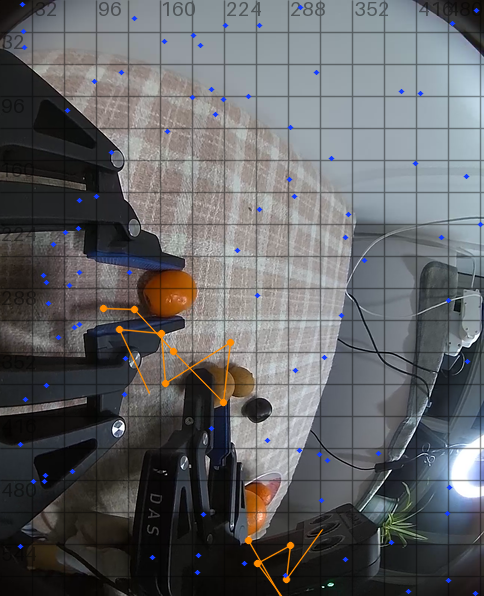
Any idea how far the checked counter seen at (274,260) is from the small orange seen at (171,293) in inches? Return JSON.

{"result_in": 4.3}

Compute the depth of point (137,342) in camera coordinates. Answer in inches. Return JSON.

{"result_in": 3.2}

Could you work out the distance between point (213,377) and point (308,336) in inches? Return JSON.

{"result_in": 5.8}

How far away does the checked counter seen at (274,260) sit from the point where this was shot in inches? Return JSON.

{"result_in": 7.5}

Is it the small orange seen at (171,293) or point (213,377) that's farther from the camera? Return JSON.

{"result": "point (213,377)"}

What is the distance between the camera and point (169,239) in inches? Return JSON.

{"result_in": 4.8}

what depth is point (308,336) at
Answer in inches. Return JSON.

{"result_in": 9.9}

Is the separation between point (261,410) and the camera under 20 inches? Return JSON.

{"result": true}

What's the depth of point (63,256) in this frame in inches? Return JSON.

{"result_in": 3.3}

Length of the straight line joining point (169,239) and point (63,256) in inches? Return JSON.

{"result_in": 2.3}

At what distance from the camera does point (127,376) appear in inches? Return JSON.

{"result_in": 2.8}

